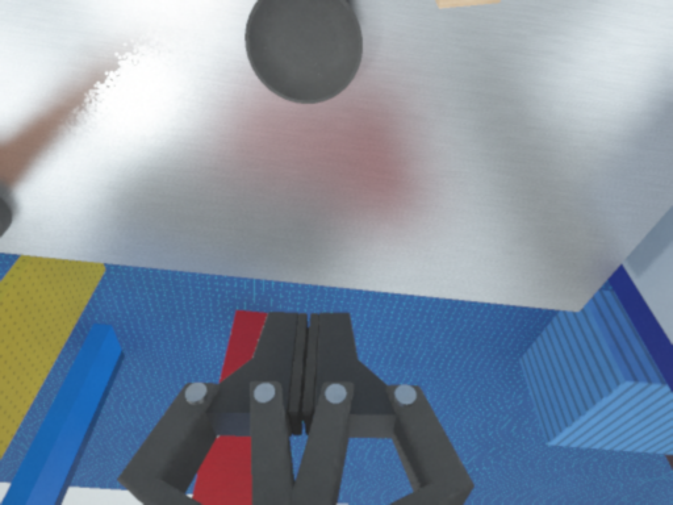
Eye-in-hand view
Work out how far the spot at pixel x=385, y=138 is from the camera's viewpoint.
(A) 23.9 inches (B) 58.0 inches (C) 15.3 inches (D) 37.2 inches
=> (C) 15.3 inches
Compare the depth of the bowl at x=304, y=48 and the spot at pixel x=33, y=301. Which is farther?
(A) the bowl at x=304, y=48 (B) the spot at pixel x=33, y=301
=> (B) the spot at pixel x=33, y=301
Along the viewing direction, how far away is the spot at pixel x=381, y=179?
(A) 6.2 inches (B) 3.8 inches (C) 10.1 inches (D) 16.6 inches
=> (D) 16.6 inches
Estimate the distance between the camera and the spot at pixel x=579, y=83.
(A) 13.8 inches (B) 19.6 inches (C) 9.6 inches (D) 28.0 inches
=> (A) 13.8 inches
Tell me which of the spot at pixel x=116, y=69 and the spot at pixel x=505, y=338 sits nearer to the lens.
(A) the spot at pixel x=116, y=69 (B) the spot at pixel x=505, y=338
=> (A) the spot at pixel x=116, y=69
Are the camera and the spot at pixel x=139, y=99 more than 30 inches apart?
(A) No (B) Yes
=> (A) No
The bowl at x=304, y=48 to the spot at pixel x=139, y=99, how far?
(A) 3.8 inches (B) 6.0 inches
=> (B) 6.0 inches
